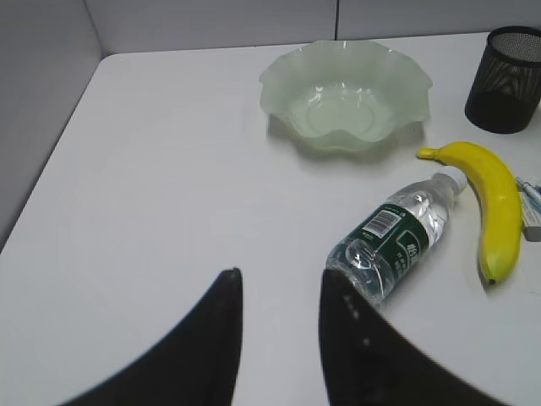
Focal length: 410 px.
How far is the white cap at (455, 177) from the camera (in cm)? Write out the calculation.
Physical size ≈ 3.0 cm
Opposite edges: (444, 167), (465, 186)
Apparent size = √((465 - 444)² + (186 - 167)²) = 28 px
Distance = focal length × physical size / apparent size = 410 × 3.0 / 28 = 43.9 cm
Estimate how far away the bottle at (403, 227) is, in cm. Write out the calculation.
Physical size ≈ 5.6 cm
Opposite edges: (379, 206), (427, 249)
Apparent size = √((427 - 379)² + (249 - 206)²) = 64 px
Distance = focal length × physical size / apparent size = 410 × 5.6 / 64 = 35.9 cm
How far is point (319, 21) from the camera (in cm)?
67.2
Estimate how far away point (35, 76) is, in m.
0.520
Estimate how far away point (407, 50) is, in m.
0.667
